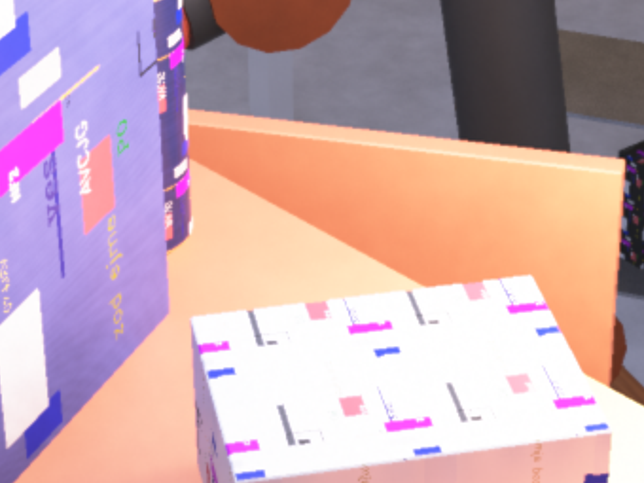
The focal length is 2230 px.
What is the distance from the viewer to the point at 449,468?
2.538ft

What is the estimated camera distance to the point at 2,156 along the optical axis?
807 millimetres

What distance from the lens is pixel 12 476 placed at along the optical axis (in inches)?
34.17

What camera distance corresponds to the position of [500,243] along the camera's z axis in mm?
1105

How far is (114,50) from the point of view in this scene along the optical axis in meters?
0.868

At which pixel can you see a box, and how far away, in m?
(398,453), 0.770 m

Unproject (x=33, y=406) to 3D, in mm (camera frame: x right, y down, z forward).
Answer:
(-112, 64, 871)

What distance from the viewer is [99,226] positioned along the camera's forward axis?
88.9cm

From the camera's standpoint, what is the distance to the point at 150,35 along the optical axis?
894 millimetres

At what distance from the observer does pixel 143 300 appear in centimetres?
94.1
